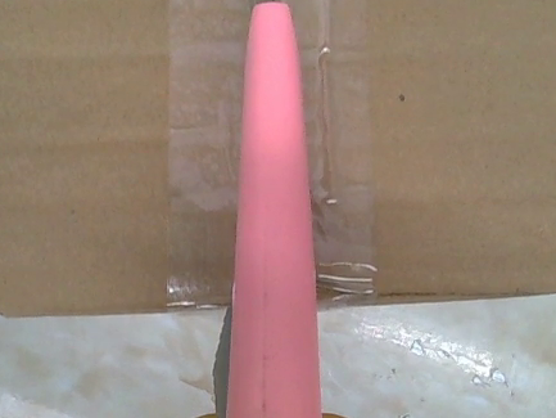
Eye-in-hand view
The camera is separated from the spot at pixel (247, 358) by 6.5 cm.
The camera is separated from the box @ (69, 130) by 10.7 cm.
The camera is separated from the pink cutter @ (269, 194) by 7.1 cm.
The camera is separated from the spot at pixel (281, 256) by 6.8 cm.
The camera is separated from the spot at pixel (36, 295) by 10.3 cm.
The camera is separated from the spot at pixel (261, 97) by 7.7 cm.
